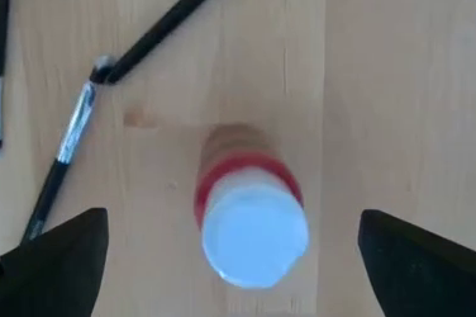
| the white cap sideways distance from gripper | Right: 0.3 centimeters |
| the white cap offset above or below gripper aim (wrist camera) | Up: 0.5 centimeters |
